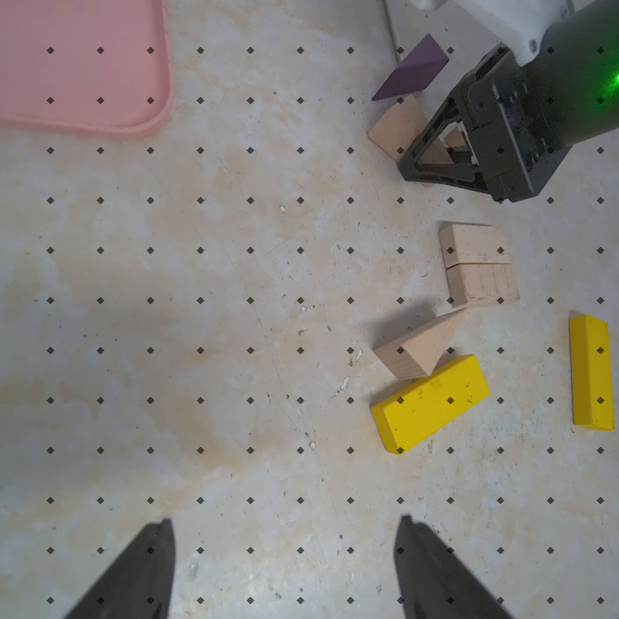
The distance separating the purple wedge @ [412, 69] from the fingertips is 31.2cm.
